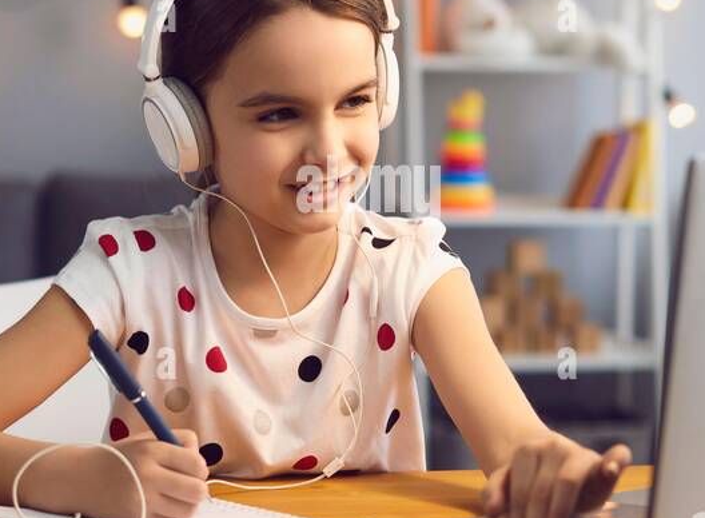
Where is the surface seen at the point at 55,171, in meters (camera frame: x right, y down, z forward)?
(-0.72, -0.21, 3.86)

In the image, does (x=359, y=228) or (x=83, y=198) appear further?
(x=83, y=198)

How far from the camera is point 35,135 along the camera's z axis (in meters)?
3.89

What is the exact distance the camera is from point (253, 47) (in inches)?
51.6

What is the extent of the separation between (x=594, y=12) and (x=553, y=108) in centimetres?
26

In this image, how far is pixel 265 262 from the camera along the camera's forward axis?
1.43 metres

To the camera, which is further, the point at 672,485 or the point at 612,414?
the point at 612,414

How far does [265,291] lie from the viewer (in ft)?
4.75

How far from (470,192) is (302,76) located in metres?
2.41

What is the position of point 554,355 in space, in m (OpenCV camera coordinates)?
(0.46, 0.22, 3.65)

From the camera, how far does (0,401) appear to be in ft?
4.17

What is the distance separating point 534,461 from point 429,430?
9.62 feet

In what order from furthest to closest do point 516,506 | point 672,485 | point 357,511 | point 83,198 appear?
1. point 83,198
2. point 357,511
3. point 516,506
4. point 672,485

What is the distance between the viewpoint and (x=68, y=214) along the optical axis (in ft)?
12.0

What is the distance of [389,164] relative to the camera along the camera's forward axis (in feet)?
12.8

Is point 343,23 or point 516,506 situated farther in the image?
point 343,23

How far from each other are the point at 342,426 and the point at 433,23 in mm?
2387

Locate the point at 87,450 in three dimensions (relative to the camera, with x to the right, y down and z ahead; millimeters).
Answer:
(-175, 127, 1056)

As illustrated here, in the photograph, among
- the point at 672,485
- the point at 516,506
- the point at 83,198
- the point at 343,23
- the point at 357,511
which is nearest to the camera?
the point at 672,485

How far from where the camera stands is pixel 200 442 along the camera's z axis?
56.3 inches

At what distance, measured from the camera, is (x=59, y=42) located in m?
3.89

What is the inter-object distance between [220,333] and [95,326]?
13 centimetres

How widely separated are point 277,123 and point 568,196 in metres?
2.57
